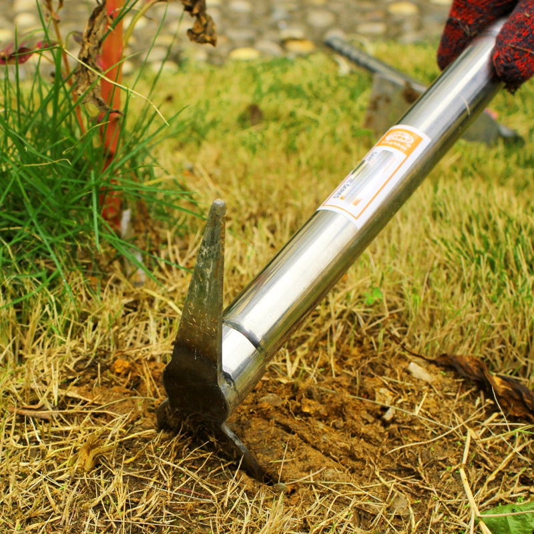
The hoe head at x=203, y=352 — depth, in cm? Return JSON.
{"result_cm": 51.6}
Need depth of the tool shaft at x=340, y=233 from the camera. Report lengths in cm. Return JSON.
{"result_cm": 56.9}
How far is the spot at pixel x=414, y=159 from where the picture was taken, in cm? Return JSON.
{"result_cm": 60.3}
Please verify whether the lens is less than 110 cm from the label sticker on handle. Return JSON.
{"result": true}
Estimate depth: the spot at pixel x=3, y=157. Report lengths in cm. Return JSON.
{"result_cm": 63.2}
